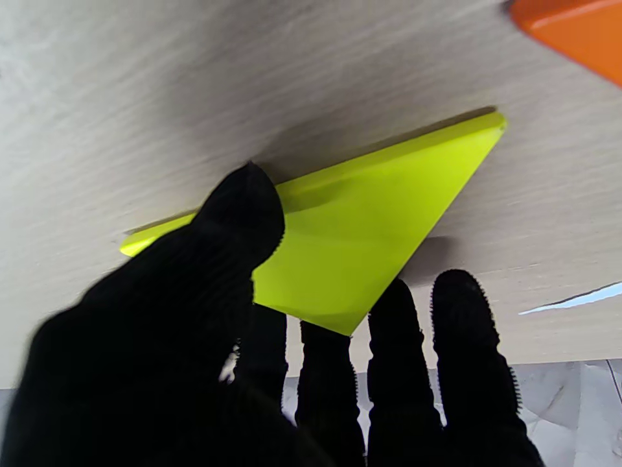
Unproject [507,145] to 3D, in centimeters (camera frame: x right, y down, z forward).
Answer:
(4.9, -2.2, 8.6)

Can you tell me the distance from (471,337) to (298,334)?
0.123 metres

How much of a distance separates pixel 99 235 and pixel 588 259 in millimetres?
183

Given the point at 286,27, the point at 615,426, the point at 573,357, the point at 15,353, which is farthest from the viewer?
the point at 15,353

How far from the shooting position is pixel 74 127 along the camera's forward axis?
9.6 cm

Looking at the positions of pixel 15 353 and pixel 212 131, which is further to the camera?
pixel 15 353

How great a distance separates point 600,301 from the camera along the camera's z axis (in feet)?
0.483

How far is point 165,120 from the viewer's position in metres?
0.091

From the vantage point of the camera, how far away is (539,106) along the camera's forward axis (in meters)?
0.077

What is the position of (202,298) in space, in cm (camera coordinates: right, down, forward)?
(-1.9, 1.2, 6.5)

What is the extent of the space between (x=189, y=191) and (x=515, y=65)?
93mm

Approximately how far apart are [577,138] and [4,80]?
0.137m

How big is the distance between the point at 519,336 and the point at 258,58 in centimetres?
19.1

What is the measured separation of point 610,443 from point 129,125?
36.1 centimetres

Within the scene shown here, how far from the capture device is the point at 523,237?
115 mm

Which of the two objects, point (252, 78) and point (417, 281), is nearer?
point (252, 78)

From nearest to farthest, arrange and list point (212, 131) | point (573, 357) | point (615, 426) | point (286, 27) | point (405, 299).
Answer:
point (286, 27) < point (212, 131) < point (405, 299) < point (573, 357) < point (615, 426)

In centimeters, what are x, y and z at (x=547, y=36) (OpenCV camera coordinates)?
(4.2, -3.5, 6.0)

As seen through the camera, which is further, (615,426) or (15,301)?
(615,426)

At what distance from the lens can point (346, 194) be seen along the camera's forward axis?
10.0 cm

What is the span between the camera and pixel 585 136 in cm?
8.2

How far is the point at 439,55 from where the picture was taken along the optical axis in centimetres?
7.0

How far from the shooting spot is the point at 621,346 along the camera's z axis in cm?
18.7
